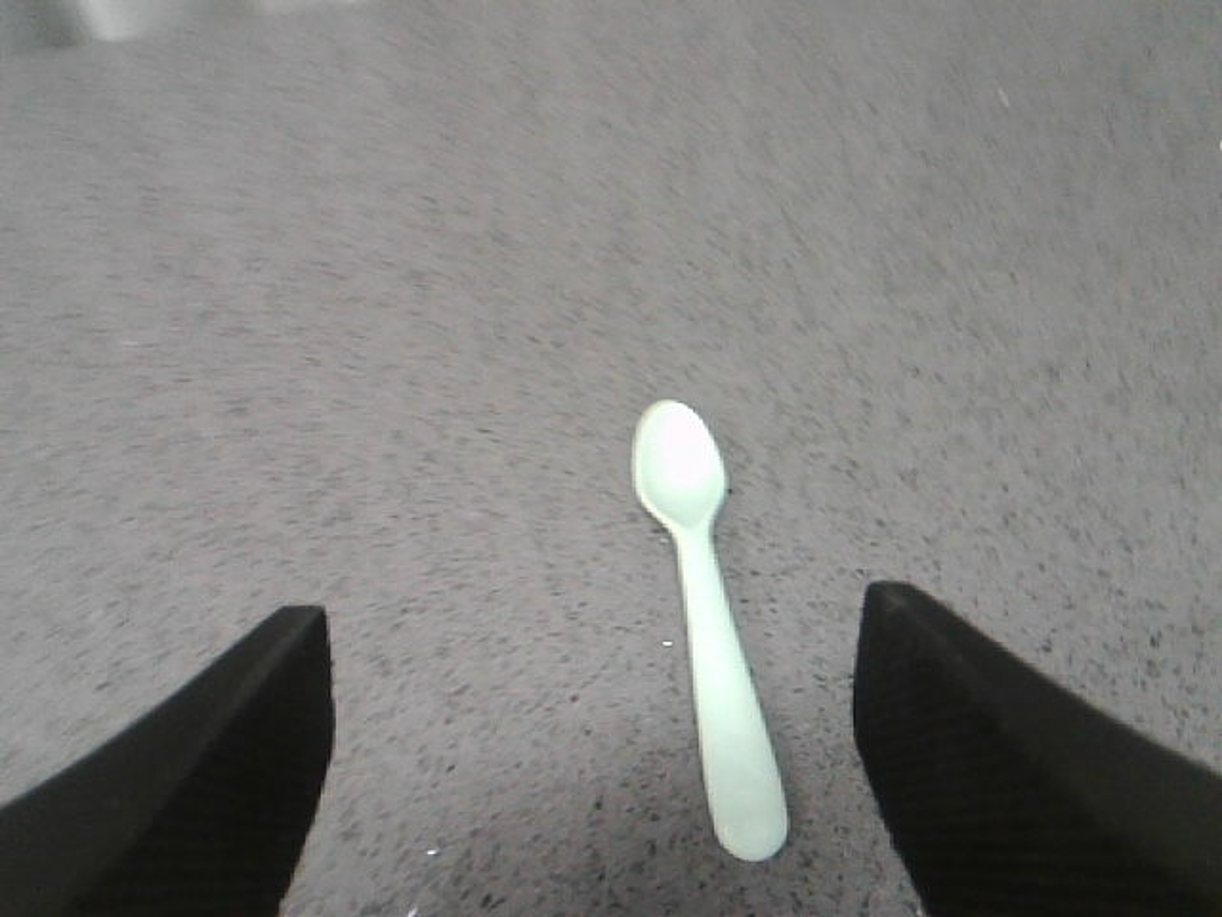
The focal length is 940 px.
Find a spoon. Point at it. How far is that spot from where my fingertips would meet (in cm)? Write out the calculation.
Where the fingertips would meet: pixel (590, 653), depth ≈ 12.0 cm
Spoon: pixel (676, 459), depth ≈ 35.5 cm
Forward = object depth - fingertip depth = 35.5 - 12.0 = 23.5 cm
Right of the fingertips ≈ 3.3 cm
Down from the fingertips ≈ -1.5 cm
Total distance = sqrt(forward^2 + right^2 + down^2) = sqrt(23.5^2 + 3.3^2 + (-1.5)^2) = 23.8 cm
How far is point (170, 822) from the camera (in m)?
0.074
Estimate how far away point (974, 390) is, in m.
0.377
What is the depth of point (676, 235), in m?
0.445
